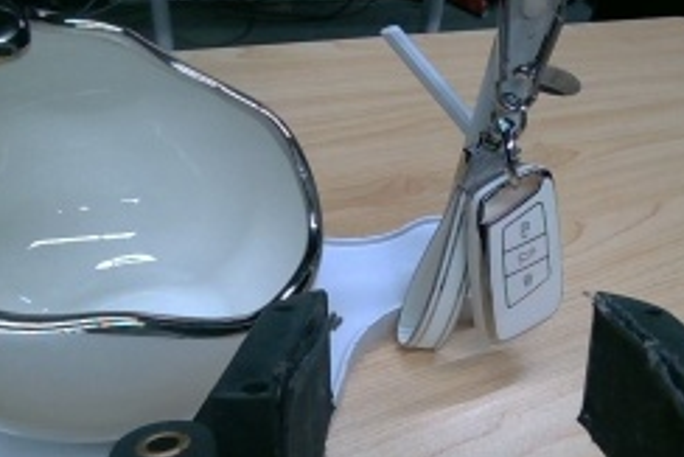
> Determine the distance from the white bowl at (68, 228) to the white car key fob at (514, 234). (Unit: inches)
6 inches
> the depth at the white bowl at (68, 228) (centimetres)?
22 centimetres
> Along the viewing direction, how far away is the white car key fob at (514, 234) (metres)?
0.23 metres
